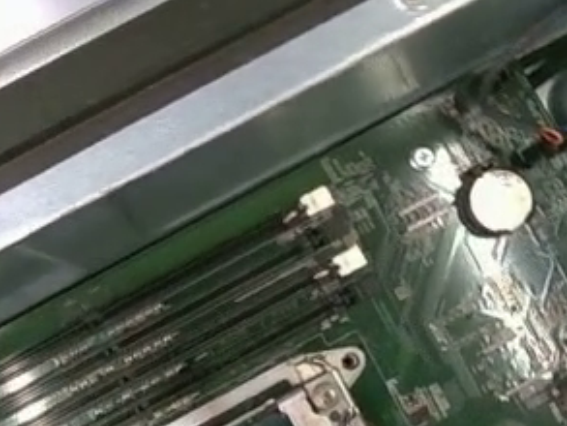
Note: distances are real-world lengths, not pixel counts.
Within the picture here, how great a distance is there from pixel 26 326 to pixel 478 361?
14.5 cm

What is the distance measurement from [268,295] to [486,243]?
73mm

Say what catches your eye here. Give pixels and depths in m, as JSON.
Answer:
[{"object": "case wall", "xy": [179, 136], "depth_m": 0.100}]

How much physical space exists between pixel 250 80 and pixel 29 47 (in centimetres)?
20.1

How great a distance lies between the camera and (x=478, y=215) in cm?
25.0

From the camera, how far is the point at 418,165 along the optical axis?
0.255 m

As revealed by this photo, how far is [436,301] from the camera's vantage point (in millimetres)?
251

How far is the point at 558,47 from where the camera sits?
280 mm

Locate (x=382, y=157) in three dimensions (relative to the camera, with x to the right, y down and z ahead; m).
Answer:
(0.031, -0.017, 0.255)

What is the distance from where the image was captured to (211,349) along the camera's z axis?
0.241m

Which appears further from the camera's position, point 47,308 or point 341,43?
point 47,308

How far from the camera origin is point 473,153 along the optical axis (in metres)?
0.259

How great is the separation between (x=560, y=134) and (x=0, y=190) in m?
0.187

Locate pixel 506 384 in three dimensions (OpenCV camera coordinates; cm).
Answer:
(7.1, 5.5, 25.0)

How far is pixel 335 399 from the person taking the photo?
237 millimetres

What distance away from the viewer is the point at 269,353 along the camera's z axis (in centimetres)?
24.2

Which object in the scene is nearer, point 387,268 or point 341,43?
point 341,43

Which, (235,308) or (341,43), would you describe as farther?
(235,308)
